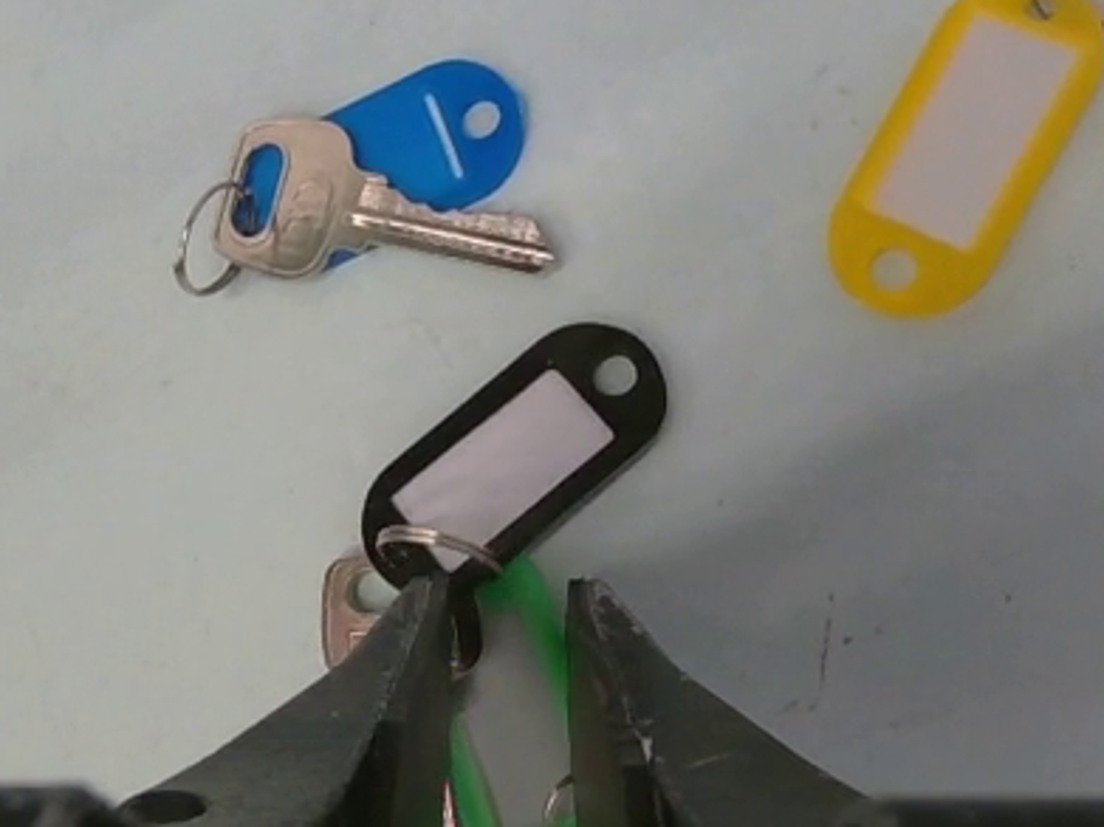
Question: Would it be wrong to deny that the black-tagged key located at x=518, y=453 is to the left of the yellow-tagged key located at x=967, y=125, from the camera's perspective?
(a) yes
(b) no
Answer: (a) yes

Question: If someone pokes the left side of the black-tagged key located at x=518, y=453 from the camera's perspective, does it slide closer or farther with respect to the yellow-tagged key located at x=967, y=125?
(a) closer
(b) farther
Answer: (a) closer

